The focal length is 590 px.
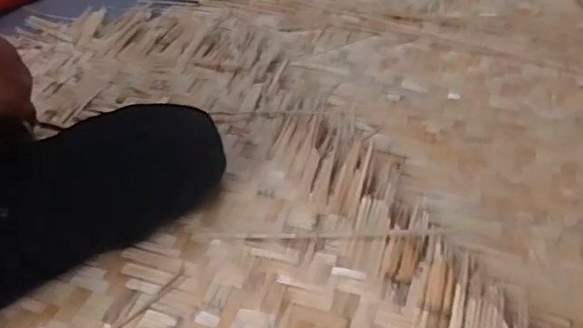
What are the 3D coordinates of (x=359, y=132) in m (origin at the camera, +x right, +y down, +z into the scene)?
(0.119, -0.058, 1.035)

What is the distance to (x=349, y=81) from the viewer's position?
1173mm

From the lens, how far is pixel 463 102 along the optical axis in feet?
3.665

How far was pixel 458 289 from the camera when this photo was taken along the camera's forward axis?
74.9cm

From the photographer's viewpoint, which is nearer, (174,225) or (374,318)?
(374,318)

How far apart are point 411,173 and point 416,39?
0.433 m

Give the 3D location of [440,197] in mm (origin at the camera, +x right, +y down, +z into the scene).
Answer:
(234, 50, 936)

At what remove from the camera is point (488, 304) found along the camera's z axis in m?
0.729

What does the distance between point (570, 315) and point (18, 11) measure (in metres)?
1.400

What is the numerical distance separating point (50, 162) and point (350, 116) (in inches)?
20.19

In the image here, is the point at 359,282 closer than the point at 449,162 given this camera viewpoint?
Yes

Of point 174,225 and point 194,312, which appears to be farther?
point 174,225

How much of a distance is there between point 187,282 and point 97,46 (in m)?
0.657

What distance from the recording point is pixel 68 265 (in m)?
0.830

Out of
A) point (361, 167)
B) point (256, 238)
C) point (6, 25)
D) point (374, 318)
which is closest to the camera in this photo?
point (374, 318)

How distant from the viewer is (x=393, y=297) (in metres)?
0.752

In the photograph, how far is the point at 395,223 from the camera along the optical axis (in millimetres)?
855

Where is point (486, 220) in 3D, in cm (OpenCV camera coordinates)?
(29.1, 8.1, 89.5)

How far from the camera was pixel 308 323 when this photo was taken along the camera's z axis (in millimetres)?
737

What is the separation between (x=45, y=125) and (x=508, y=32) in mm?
1004

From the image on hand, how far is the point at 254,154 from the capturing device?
3.160ft

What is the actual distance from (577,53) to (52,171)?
1060 mm

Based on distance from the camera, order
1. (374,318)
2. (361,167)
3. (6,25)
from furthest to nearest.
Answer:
(6,25)
(361,167)
(374,318)
